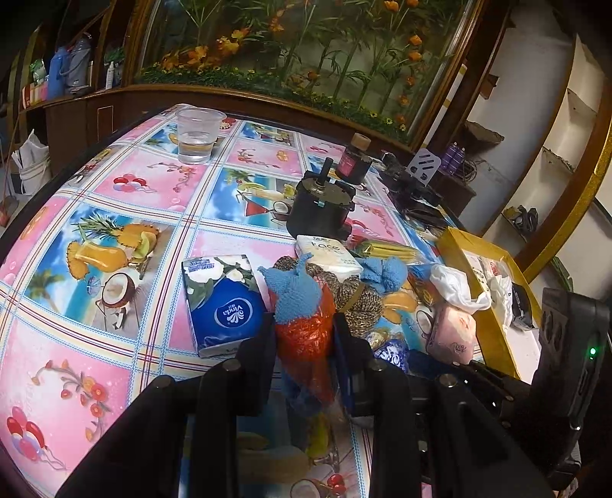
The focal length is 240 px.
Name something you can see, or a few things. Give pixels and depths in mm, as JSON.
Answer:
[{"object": "desk", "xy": [114, 184], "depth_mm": 209}]

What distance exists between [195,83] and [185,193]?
1149 millimetres

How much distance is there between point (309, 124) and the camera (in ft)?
3.74

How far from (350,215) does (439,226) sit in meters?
0.23

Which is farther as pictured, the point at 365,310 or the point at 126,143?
the point at 126,143

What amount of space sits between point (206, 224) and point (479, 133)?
5.816 feet

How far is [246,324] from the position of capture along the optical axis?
144 mm

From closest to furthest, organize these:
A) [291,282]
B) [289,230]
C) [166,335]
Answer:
[291,282]
[166,335]
[289,230]

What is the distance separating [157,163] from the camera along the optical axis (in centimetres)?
27.2

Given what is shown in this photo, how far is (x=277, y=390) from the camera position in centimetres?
14.2

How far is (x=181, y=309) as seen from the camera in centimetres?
15.7

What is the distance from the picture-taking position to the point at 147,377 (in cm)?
11.3

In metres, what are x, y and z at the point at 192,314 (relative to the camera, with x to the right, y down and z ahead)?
(-0.072, 0.037, 0.137)

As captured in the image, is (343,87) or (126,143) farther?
(343,87)

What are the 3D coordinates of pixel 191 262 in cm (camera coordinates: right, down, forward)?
(-8.5, 0.3, 16.3)

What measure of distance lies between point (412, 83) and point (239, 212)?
1.52 metres

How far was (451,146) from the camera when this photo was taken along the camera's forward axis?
4.006ft

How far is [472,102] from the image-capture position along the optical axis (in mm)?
1027
